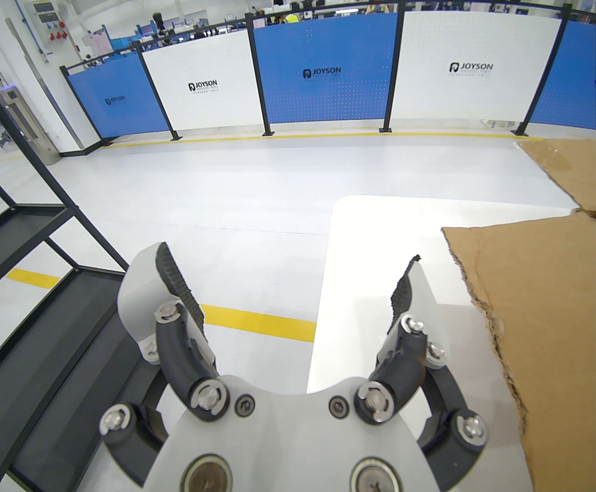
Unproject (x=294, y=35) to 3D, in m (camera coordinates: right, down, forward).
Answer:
(0.046, -2.111, 2.063)

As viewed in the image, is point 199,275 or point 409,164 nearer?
point 199,275

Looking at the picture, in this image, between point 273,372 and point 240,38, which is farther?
point 240,38

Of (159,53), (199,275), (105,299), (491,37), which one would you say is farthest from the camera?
(159,53)

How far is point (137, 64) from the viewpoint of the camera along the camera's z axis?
2.486 meters

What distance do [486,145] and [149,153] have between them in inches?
149.54

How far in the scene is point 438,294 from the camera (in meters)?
0.304

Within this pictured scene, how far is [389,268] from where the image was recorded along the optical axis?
0.341 meters

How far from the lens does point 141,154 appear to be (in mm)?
2771

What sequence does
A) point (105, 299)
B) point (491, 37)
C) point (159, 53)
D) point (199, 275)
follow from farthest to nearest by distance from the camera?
point (159, 53) → point (491, 37) → point (199, 275) → point (105, 299)

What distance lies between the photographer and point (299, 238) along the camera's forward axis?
145.7cm

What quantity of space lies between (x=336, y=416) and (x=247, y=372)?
102.5cm

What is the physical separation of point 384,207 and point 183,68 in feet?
10.423

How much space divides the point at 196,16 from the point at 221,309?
4492 mm

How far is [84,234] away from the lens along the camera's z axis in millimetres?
1715

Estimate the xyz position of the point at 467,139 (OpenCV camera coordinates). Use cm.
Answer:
(182.9, -115.4, 217.8)

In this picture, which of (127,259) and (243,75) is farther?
(243,75)

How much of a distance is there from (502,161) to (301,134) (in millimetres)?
1993

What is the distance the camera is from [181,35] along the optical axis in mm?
2280

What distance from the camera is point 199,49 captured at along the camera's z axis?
2.281 metres

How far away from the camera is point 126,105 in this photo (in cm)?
286.9

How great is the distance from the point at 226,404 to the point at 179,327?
30 mm

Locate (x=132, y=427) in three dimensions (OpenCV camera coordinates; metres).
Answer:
(-0.046, 0.052, 0.061)
